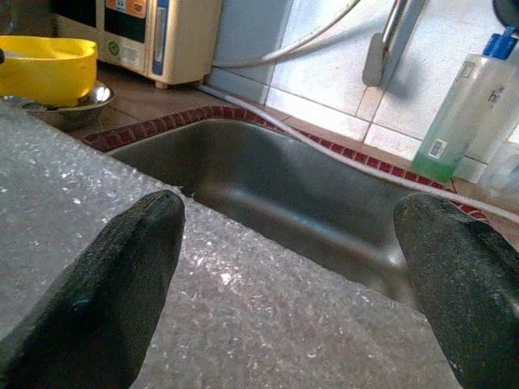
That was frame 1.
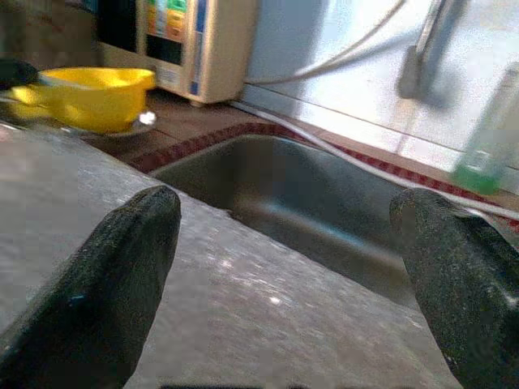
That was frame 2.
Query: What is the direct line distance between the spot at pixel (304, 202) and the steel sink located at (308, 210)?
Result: 0.6 inches
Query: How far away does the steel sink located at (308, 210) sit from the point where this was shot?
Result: 21.6 inches
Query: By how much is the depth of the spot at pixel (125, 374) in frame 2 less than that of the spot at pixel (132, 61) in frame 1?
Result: 16.0 inches
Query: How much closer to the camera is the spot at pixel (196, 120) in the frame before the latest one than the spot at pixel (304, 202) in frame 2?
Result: 2.9 inches
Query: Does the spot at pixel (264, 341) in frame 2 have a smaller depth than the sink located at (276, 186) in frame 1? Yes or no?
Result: Yes
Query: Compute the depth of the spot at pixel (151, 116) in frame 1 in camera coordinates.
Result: 16.0 inches
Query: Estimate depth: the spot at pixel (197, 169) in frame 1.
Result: 20.3 inches
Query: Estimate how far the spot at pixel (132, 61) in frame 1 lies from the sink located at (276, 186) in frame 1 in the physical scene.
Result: 11.2 inches
